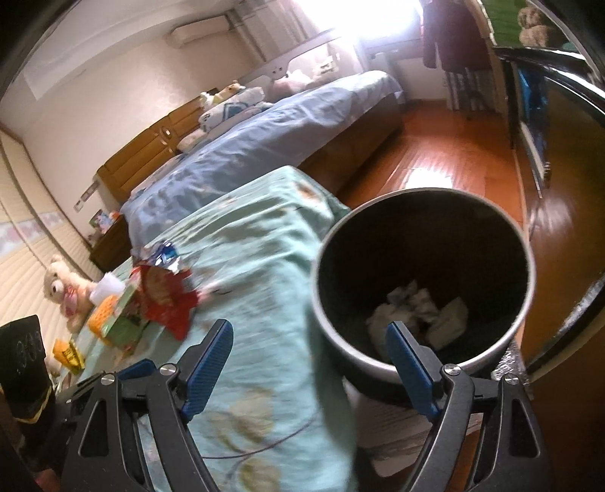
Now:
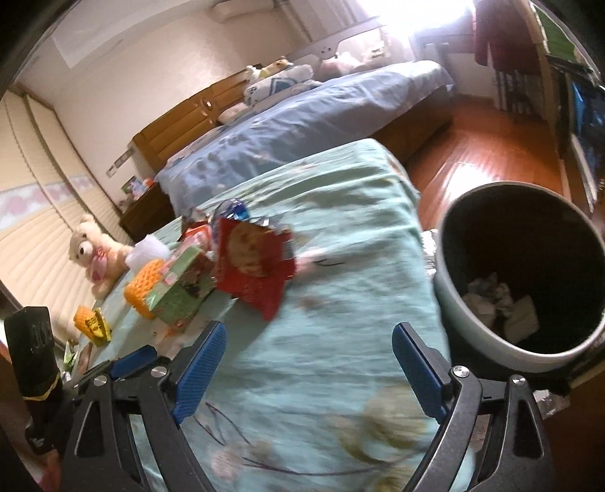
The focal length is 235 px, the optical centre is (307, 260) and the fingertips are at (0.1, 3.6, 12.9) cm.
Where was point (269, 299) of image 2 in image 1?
[180, 324]
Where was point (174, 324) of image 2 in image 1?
[124, 348]
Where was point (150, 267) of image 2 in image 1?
[106, 302]
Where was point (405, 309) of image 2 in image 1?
[265, 328]
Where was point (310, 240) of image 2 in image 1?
[215, 272]
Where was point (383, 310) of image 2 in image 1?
[251, 329]
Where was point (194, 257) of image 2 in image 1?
[133, 293]
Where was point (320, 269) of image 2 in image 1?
[216, 297]
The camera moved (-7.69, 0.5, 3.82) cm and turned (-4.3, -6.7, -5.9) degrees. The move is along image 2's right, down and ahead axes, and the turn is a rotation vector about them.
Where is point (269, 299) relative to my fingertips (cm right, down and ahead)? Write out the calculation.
Same point in image 1: (180, 324)
Lens distortion: too large to triangulate
Depth ≈ 18.0 cm
Right of the camera = (x − centre x) × depth / focal length = (269 − 307) × 18.0 / 235 = -2.9 cm
Down from the camera = (y − centre y) × depth / focal length = (299 − 260) × 18.0 / 235 = 3.0 cm
From the fingertips = (right, down, depth) − fingertips = (-2.9, 3.0, 18.0) − (0.1, 3.6, 12.9) = (-3.0, -0.6, 5.1) cm
Between the fingers? no
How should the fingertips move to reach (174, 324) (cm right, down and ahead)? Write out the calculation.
Same point in image 1: (124, 348)
Lens distortion: too large to triangulate
Depth ≈ 21.0 cm
Right of the camera ≈ -13.8 cm
Down from the camera ≈ 6.6 cm
From the fingertips = (right, down, depth) − fingertips = (-13.8, 6.6, 21.0) − (0.1, 3.6, 12.9) = (-13.9, 3.0, 8.1) cm
Between the fingers? no
